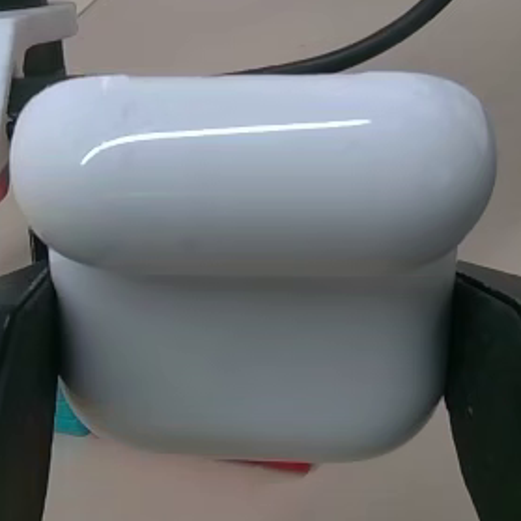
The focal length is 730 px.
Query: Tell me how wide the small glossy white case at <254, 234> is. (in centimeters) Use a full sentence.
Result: For the small glossy white case at <254, 234>, the width is 4.8 centimeters.
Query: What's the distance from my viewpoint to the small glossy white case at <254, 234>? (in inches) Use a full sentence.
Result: The small glossy white case at <254, 234> lies at roughly 2.9 inches from the camera.
